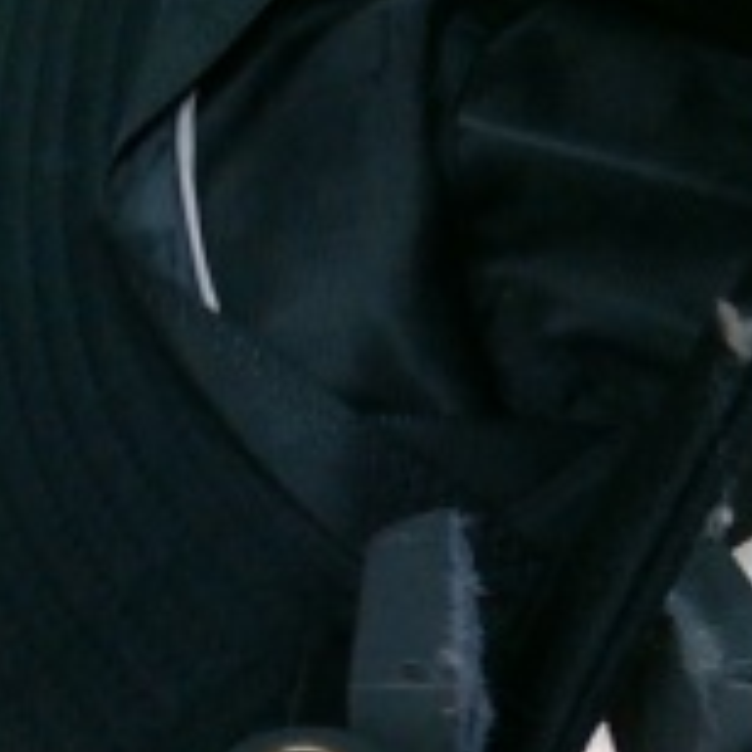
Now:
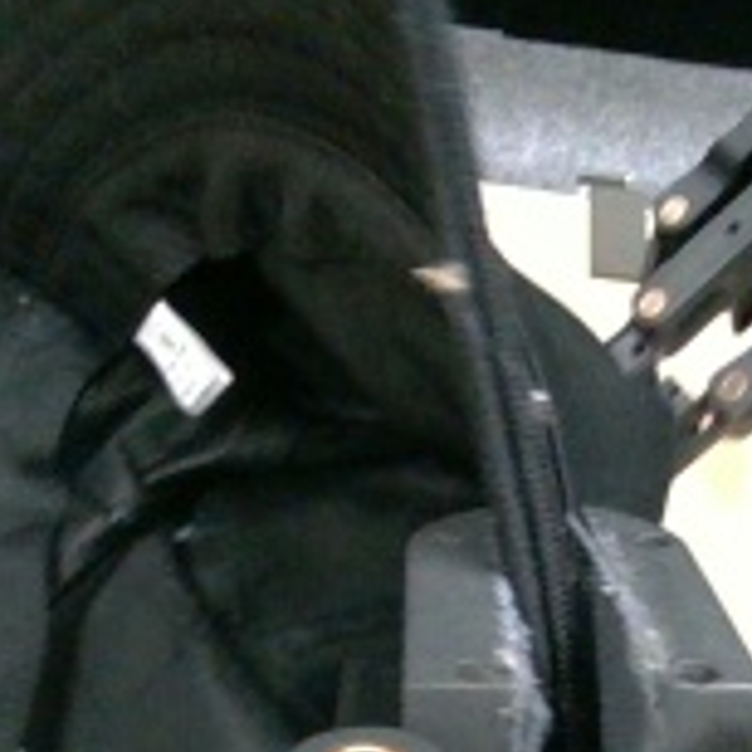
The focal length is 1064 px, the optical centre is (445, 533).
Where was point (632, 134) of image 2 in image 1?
out of view
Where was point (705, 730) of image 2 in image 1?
on the gripper
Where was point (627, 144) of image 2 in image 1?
out of view
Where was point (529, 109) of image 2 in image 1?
out of view
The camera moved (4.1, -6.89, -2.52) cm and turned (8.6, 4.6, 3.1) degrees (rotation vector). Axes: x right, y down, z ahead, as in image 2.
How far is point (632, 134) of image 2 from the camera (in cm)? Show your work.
In image 1: out of view, so can't triangulate
Depth by eye ≈ 133.2 cm
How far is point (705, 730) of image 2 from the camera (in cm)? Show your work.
In image 1: it moves with the camera, so can't triangulate
Depth by eye ≈ 7.7 cm
